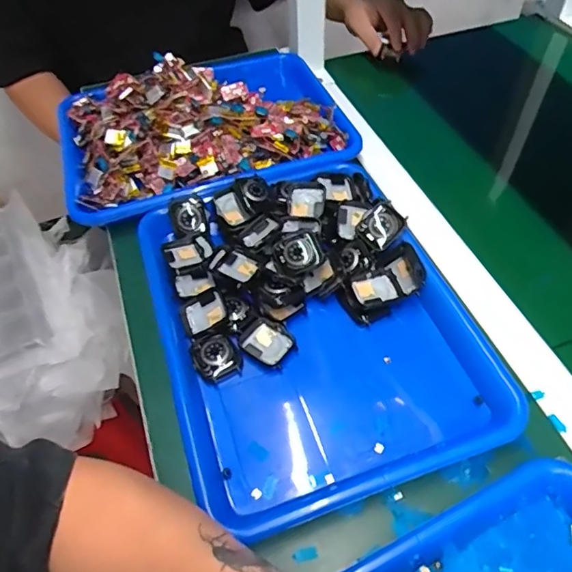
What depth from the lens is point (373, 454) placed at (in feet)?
1.22

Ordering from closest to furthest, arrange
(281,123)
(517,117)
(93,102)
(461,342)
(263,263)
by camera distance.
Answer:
(461,342) < (263,263) < (281,123) < (93,102) < (517,117)

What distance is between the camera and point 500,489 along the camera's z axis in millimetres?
333

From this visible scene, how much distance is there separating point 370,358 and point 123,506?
0.22 meters

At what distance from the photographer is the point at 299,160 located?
1.788ft

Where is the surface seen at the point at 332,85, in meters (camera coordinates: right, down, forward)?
(0.064, -0.277, 0.685)

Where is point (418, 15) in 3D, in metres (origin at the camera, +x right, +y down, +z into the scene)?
(0.190, -0.386, 0.707)

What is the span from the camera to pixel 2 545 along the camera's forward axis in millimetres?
301

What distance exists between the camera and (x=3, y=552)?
300 millimetres

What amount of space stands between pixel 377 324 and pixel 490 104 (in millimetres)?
634

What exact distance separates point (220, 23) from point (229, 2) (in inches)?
2.17

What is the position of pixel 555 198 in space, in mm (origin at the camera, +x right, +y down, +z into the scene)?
(537, -174, 985)

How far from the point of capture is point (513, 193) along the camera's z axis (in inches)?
39.18

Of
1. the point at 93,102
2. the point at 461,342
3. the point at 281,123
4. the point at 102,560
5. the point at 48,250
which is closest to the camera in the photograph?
the point at 102,560

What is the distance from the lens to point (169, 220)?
0.51 meters

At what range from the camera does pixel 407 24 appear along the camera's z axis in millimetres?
699

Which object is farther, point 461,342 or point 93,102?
point 93,102

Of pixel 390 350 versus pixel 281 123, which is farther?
pixel 281 123

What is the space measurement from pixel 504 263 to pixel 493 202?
144mm

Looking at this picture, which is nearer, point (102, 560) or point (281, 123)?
point (102, 560)

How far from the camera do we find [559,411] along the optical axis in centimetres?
39.0

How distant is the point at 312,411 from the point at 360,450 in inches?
1.89

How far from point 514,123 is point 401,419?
74.4 centimetres
